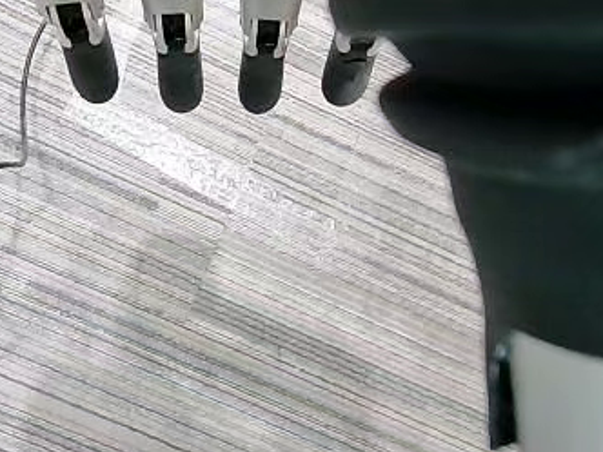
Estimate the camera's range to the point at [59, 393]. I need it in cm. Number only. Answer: 54.6
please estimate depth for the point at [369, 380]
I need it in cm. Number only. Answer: 65.9
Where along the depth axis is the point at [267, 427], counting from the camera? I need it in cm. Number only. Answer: 60.8
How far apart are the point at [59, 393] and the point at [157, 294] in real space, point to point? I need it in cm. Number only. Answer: 13.9
